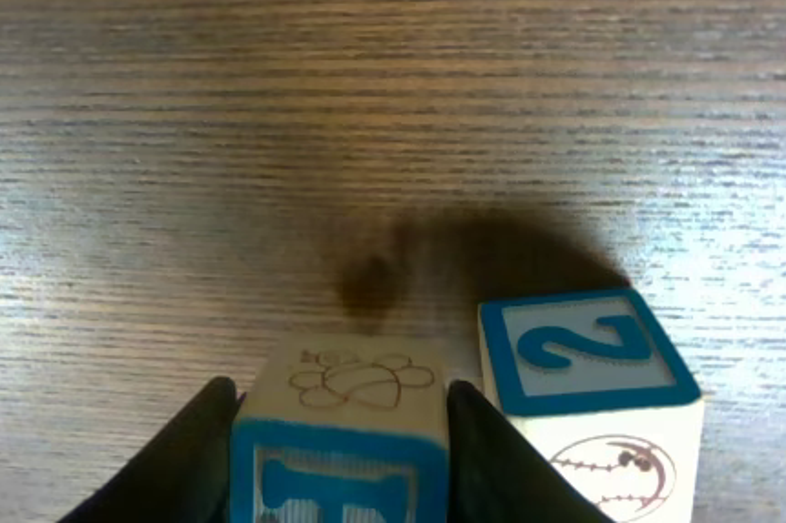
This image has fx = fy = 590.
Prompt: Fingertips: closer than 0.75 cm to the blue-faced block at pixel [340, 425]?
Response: no

